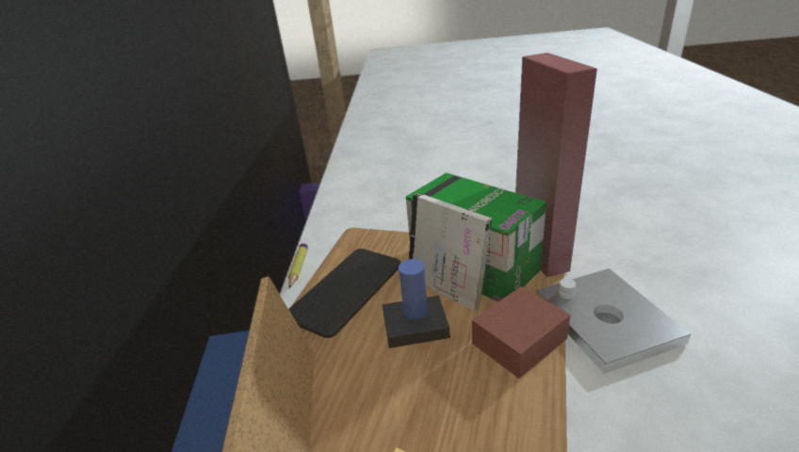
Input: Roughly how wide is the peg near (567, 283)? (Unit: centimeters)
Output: 1.6
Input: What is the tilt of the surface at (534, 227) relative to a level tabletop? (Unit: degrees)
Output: 90
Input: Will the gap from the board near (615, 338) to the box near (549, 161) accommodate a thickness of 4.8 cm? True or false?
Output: false
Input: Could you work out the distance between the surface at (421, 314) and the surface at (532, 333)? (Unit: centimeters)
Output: 11.1
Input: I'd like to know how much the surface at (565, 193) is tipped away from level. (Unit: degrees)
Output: 90
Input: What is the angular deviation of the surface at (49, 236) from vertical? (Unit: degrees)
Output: 0
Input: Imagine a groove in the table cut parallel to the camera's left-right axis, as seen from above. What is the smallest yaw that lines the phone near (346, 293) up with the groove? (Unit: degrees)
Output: 58
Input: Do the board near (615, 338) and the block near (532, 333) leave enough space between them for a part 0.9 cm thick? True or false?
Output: false
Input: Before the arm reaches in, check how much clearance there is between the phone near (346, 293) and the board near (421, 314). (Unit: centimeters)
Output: 2.6
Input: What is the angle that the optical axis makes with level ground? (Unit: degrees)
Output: 31
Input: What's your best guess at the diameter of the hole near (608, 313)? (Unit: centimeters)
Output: 2.8
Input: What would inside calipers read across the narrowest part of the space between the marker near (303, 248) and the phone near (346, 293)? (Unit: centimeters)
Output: 2.6
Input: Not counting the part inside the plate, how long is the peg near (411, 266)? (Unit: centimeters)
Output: 5.7
